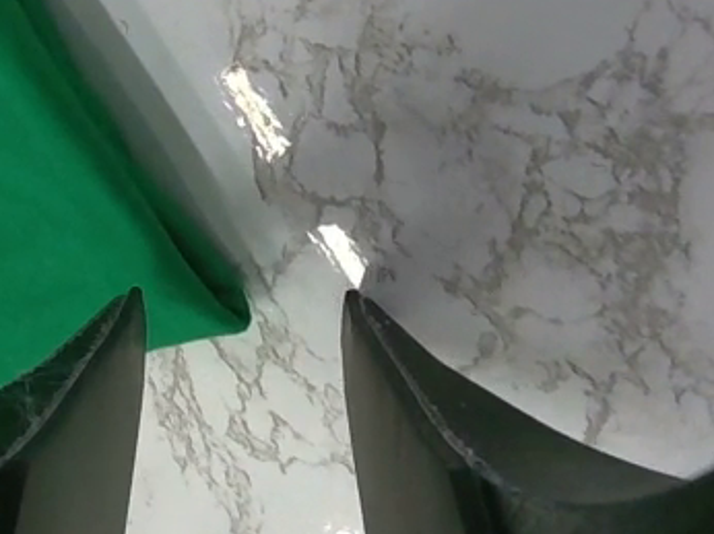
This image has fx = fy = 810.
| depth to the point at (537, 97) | 11.7 cm |
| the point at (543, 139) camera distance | 12.0 cm |
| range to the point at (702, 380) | 13.1 cm |
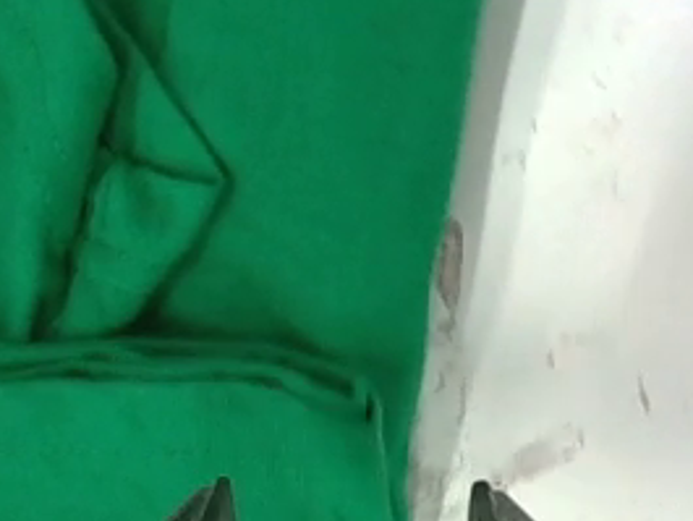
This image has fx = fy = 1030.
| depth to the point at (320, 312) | 17.9 cm |
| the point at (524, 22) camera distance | 16.9 cm |
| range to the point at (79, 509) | 19.0 cm |
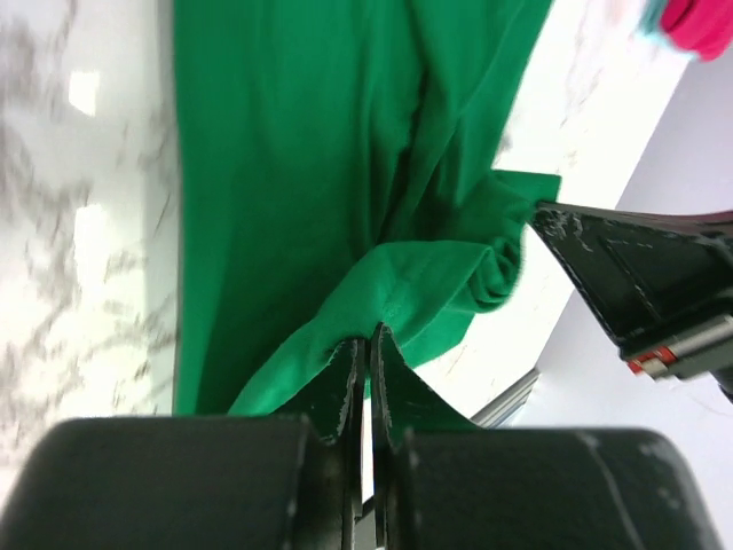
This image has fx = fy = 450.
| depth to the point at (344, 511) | 6.3 cm |
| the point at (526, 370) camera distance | 74.5 cm |
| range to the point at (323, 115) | 18.7 cm |
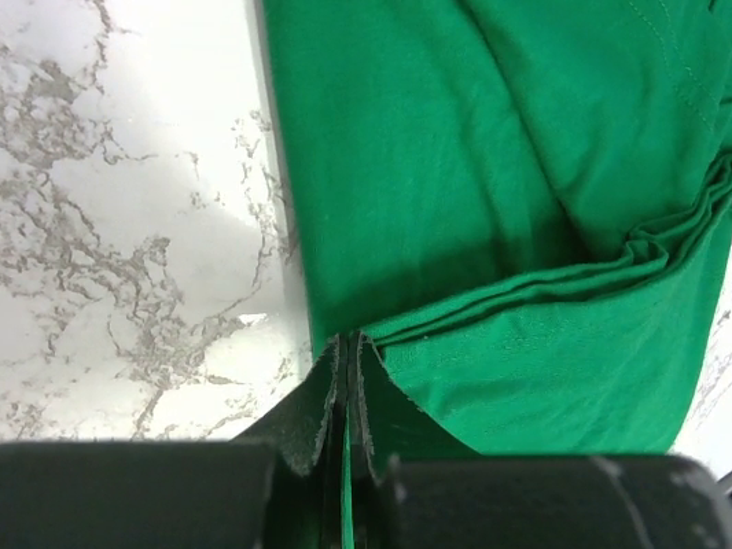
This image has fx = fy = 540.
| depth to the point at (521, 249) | 19.1 cm |
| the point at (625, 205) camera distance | 20.5 cm |
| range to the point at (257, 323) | 15.3 cm |
